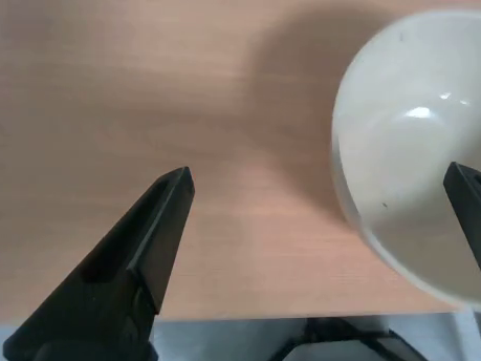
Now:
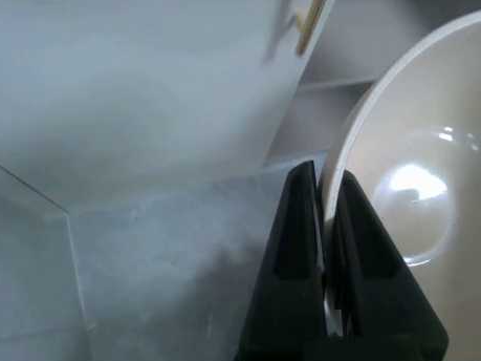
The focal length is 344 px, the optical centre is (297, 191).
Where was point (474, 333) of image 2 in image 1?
out of view
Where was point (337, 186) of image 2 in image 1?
moved
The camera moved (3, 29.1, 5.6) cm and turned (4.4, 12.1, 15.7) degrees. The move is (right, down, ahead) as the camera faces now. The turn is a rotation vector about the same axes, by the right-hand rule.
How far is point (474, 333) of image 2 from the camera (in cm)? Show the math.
Match in image 1: out of view, so can't triangulate
Depth ≈ 15.3 cm
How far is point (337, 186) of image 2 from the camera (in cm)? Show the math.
Match in image 1: it moved, so can't triangulate
Depth ≈ 9.7 cm
